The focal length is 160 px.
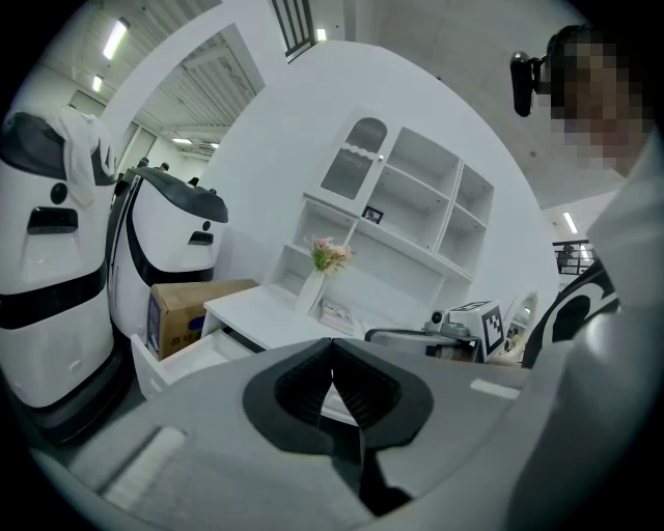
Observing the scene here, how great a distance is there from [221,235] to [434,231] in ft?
4.06

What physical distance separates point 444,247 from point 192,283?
1.45m

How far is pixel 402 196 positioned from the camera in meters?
0.92

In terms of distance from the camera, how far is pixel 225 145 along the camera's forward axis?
3.507 ft

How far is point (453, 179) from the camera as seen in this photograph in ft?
2.32

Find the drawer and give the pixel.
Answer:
(175, 357)

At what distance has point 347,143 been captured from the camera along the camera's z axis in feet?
2.36

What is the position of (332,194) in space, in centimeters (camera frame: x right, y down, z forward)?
(0.1, -33.6, 72.4)

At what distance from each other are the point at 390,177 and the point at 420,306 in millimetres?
841

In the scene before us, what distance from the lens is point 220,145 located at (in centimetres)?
107.4

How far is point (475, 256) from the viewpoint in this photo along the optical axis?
0.71 meters

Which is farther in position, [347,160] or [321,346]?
[347,160]

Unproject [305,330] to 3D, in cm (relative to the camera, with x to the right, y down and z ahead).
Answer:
(-10.1, 25.6, 56.4)

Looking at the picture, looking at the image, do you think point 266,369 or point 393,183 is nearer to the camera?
point 266,369

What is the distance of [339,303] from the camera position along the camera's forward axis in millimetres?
992

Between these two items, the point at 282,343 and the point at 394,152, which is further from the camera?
the point at 394,152

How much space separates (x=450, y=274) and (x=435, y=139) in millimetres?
1047

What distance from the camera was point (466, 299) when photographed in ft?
2.25
